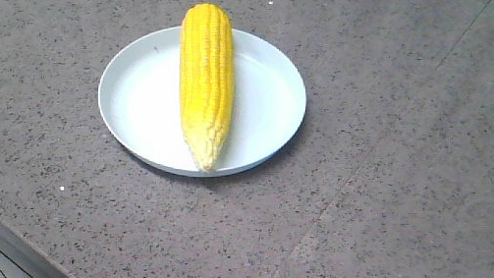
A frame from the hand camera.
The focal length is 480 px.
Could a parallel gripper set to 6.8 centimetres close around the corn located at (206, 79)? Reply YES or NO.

YES

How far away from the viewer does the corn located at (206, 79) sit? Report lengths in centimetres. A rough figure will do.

40 centimetres

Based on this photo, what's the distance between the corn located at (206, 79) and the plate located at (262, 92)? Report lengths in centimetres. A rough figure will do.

8 centimetres

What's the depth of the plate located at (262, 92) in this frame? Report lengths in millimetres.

455 millimetres

